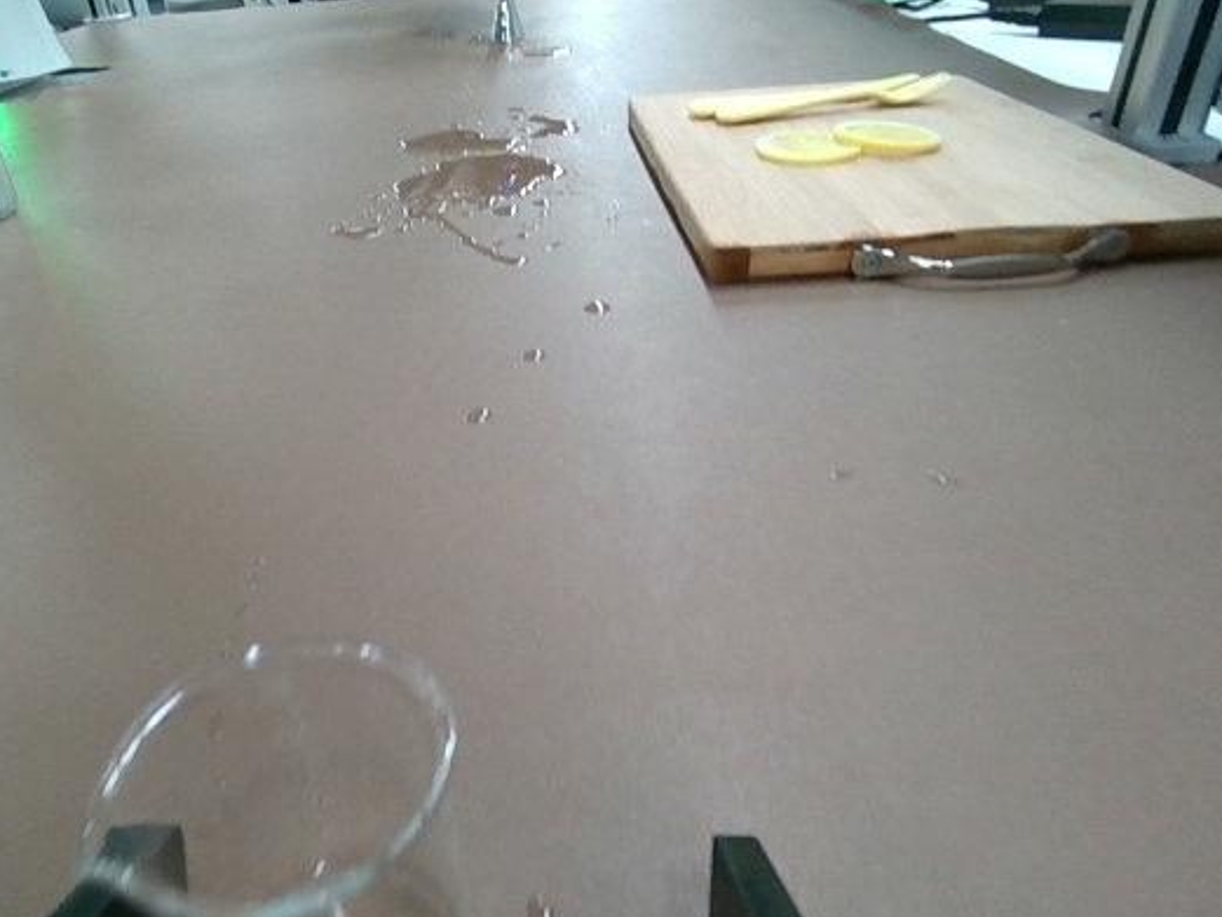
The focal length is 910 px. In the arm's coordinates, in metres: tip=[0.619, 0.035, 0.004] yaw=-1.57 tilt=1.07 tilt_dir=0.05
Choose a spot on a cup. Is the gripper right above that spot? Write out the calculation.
Cup: at (301, 758)
Going straight down, the gripper lands at: (460, 888)
Error right in the picture: about -0.036 m
Error up in the picture: about 0.033 m
Picture right, in the arm's axes = (cos(yaw), sin(yaw)) = (cos(-1.57), sin(-1.57)) = (0.001, -1.000)
Picture up, in the arm's axes = (-sin(yaw), cos(yaw)) = (1.000, 0.001)
Move = error right * picture right + error up * picture up = -0.036 * (0.001, -1.000) + 0.033 * (1.000, 0.001) = (0.033, 0.036) m
Target = tip + move = (0.619, 0.035) + (0.033, 0.036) = (0.652, 0.071) m
Length of the move = sqrt(0.033^2 + 0.036^2) = 0.049 m
Lined up (within 0.02 m)? 0.049 >= 0.02, so no
